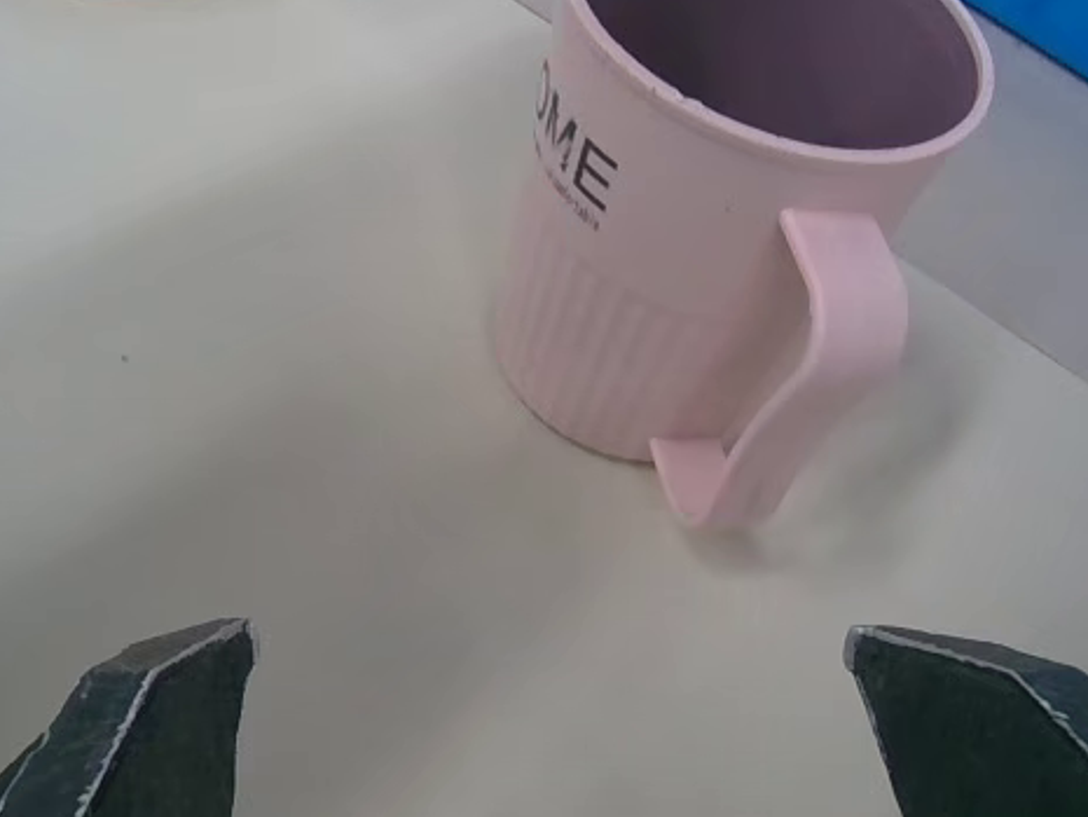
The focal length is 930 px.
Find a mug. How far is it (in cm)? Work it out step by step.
Position in the image: (700, 305)
Edges: (521, 203), (896, 270)
Apparent span = √((896 − 521)² + (270 − 203)²) = 381 px
Physical span ≈ 7.5 cm
Distance = focal length × physical span ÷ apparent span = 930 × 7.5 ÷ 381 = 18.3 cm
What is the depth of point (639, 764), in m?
0.19
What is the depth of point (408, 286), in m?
0.24
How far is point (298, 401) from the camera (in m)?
0.22
